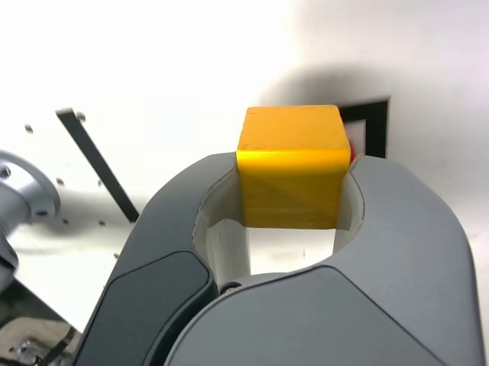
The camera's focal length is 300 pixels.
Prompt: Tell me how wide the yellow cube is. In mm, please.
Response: 38

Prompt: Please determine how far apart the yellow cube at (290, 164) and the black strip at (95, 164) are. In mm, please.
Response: 269

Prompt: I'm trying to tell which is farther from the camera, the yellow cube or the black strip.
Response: black strip

